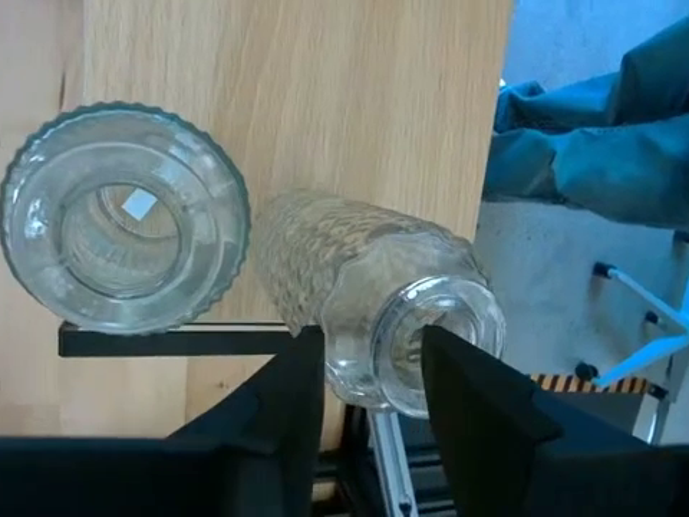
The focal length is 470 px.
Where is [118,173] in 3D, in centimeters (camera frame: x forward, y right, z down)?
(8.7, -4.3, -1.6)

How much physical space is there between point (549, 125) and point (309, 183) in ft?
3.123

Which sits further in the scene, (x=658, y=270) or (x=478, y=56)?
(x=658, y=270)

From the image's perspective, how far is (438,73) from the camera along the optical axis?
232 mm

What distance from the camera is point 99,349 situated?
17.6 centimetres

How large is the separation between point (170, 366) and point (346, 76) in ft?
0.876

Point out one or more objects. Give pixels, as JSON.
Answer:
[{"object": "toppled clear vase", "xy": [366, 300]}]

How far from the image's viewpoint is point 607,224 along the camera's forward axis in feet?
5.067

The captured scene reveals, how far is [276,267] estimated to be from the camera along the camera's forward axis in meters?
0.186

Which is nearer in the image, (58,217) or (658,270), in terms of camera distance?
(58,217)

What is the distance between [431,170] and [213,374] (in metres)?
0.249

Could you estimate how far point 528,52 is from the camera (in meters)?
1.291

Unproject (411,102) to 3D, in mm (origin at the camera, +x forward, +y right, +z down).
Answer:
(231, 33, -77)

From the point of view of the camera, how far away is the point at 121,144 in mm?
87

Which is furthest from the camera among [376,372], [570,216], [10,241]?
[570,216]

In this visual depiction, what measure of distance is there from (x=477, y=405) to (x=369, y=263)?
7.0 cm

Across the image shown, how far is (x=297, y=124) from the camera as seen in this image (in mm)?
214

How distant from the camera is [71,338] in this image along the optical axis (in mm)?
171
